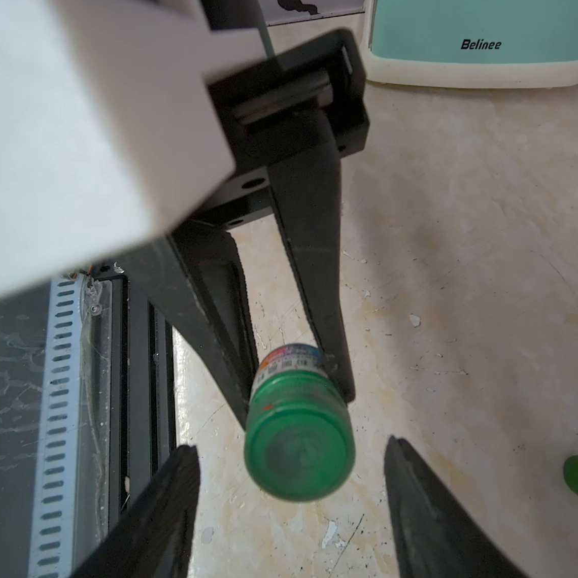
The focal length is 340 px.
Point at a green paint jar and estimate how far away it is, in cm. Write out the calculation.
Position in the image: (300, 447)
Edges: (246, 422), (350, 422)
Size in the image = 350 - 246 = 104 px
True size ≈ 3.0 cm
Distance = focal length * true size / size in the image = 340 * 3.0 / 104 = 9.8 cm
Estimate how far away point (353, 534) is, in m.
0.305
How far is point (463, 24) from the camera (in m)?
0.385
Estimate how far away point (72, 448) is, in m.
0.333
